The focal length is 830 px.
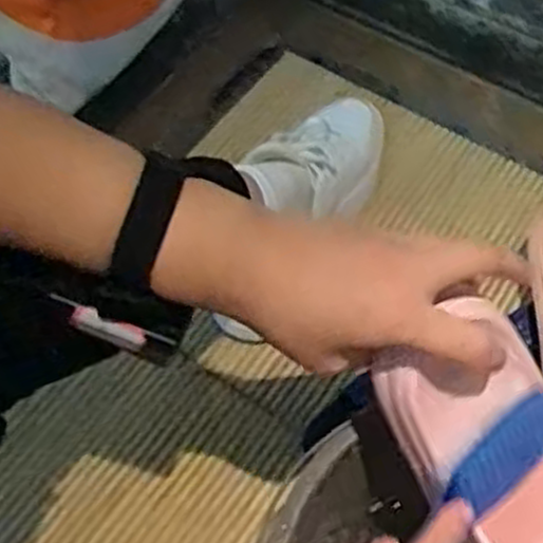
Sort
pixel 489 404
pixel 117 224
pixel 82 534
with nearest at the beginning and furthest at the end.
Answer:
1. pixel 117 224
2. pixel 489 404
3. pixel 82 534

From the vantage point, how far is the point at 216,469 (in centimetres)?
71.4

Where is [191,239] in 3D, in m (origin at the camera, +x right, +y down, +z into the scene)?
(-0.037, -0.016, 0.395)

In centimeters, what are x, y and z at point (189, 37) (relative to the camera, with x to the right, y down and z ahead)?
(-9.4, -26.7, 93.9)

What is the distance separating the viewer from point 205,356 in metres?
0.756

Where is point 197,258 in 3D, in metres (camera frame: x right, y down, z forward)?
(-0.034, -0.007, 0.397)

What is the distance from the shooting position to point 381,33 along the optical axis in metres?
0.915

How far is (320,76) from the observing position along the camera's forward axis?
89.2 cm

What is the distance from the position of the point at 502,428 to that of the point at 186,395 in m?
0.351

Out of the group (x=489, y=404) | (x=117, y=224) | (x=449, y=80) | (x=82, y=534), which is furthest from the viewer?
(x=449, y=80)

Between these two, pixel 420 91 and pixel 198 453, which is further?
pixel 420 91

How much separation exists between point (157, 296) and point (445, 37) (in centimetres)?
59.3

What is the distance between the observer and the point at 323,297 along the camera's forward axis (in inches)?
15.75

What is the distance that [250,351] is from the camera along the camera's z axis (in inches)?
29.78

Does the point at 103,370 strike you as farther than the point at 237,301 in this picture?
Yes

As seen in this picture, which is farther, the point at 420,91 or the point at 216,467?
the point at 420,91

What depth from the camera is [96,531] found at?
2.309 ft

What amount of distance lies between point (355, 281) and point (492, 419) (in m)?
0.129

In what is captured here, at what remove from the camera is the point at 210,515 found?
2.305ft

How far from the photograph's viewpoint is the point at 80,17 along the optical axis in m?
0.725

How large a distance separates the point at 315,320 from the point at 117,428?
1.249ft

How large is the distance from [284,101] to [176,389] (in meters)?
0.333

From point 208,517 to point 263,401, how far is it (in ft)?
0.328
